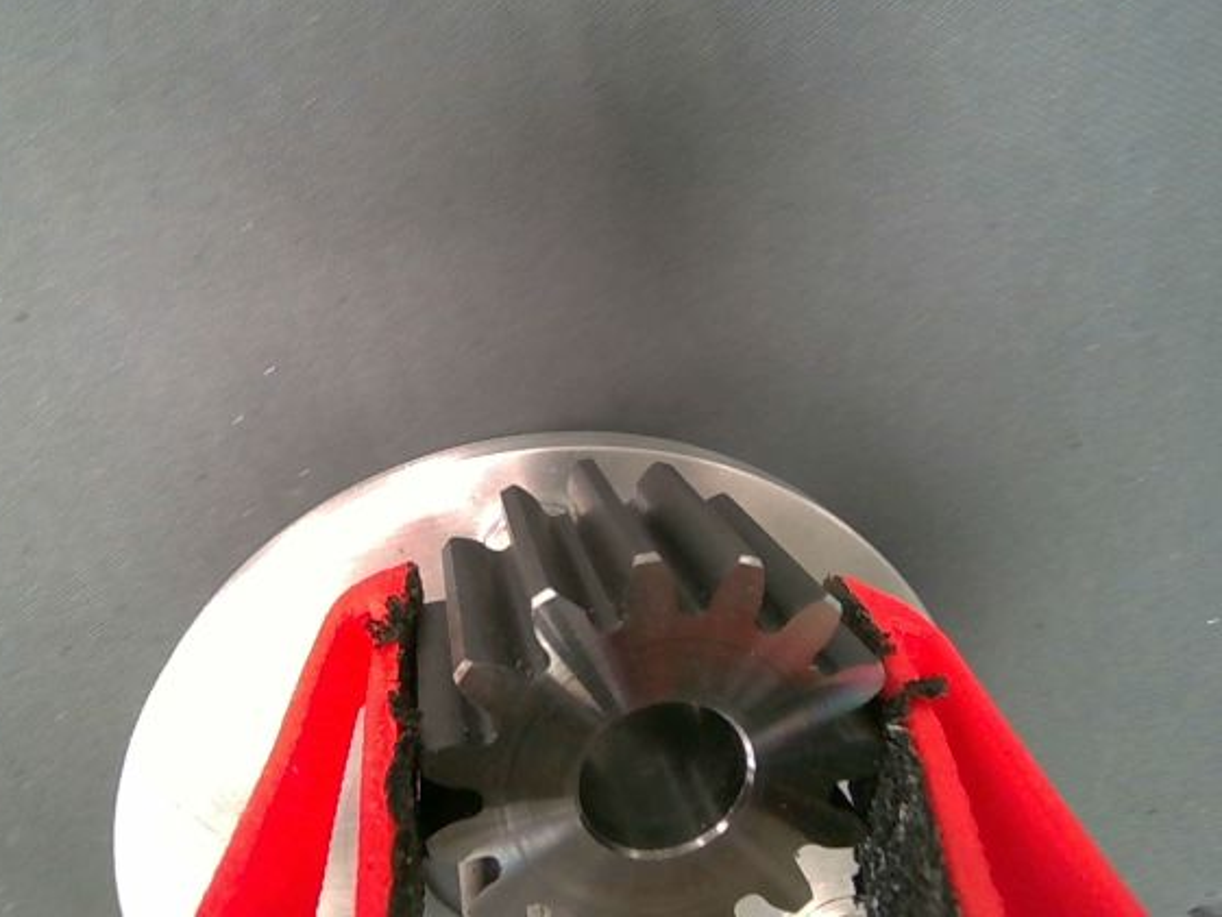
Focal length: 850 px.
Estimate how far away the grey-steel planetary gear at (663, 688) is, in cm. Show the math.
Actual span ~ 4.2 cm
Edge pixels: (419, 688), (878, 688)
Span in the image = 878 - 419 = 459 px
Depth = focal length * actual span / span in the image = 850 * 4.2 / 459 = 7.8 cm
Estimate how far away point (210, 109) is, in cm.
9.7
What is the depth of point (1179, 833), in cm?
14.1
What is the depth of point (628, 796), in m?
0.076
